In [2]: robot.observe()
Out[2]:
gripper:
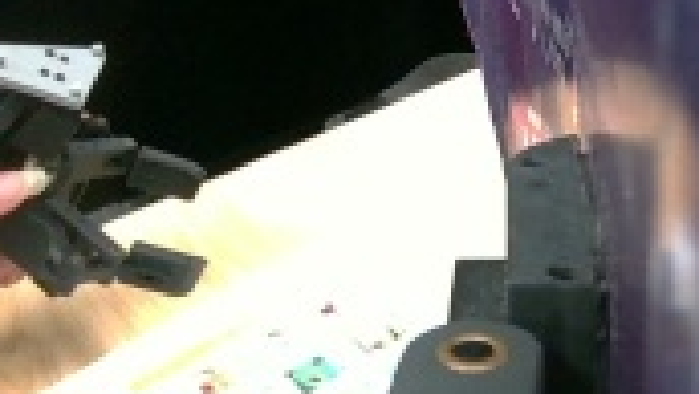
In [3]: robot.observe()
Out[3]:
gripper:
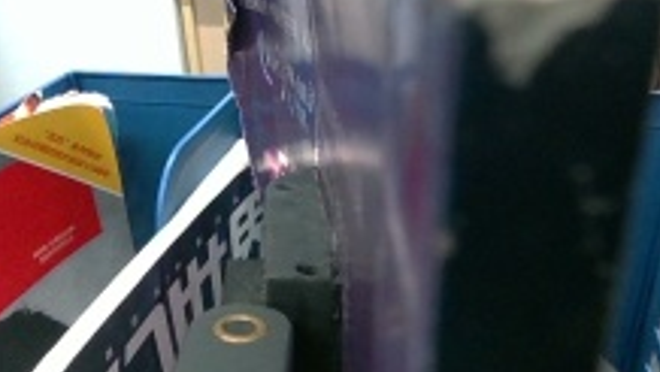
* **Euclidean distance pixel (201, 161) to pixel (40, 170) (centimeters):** 6.6
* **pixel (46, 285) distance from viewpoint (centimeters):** 25.3
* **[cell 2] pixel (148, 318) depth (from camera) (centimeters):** 54.1
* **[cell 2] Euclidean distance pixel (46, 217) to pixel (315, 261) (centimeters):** 14.9
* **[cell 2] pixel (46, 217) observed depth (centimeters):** 48.5
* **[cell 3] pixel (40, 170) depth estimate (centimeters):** 24.0
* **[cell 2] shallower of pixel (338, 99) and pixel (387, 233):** pixel (387, 233)
